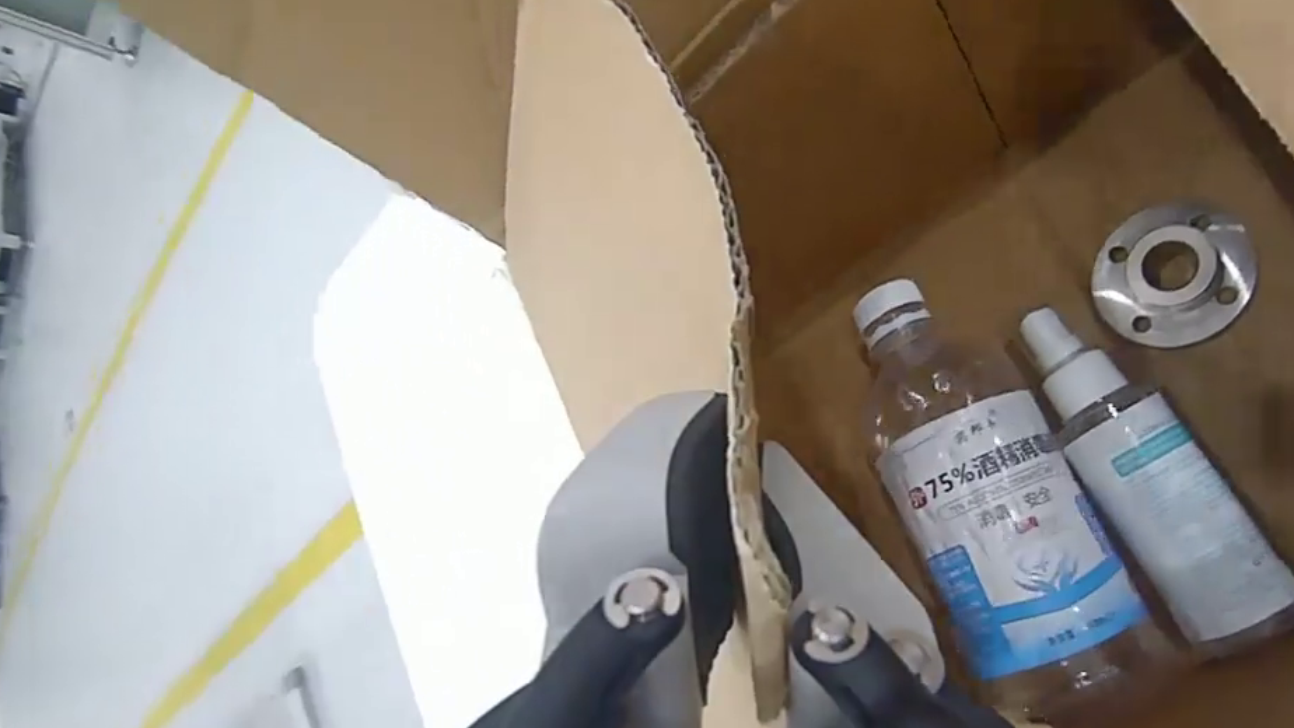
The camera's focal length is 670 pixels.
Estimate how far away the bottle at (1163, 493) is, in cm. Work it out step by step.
Actual size: about 12.8 cm
Edge pixels: (1041, 309), (1262, 640)
Size in the image = sqrt((1262 - 1041)^2 + (640 - 309)^2) = 398 px
Depth = focal length * actual size / size in the image = 670 * 12.8 / 398 = 21.5 cm
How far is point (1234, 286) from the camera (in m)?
0.228
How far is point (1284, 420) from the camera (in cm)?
23.5
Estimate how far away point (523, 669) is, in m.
0.449
